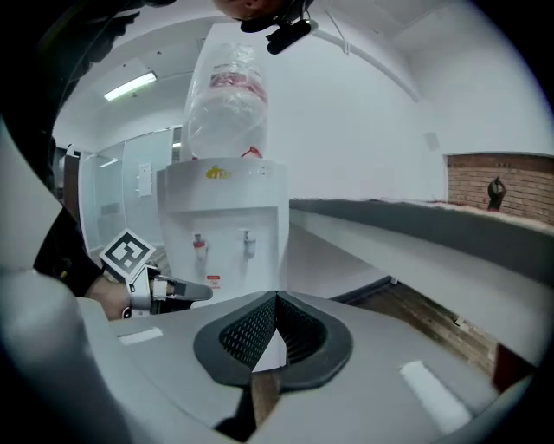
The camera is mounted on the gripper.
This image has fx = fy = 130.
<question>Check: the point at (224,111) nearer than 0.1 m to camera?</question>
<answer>No</answer>
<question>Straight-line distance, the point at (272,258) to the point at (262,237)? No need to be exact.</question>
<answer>Approximately 0.06 m</answer>
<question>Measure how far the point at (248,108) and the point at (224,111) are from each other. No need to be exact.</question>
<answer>Approximately 0.06 m</answer>
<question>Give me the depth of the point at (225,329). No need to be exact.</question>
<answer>Approximately 0.05 m</answer>
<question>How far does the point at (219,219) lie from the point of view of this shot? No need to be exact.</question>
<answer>Approximately 0.28 m</answer>
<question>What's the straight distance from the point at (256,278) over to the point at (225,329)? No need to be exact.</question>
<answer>Approximately 0.28 m</answer>
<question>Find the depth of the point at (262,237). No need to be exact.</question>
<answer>Approximately 0.30 m</answer>
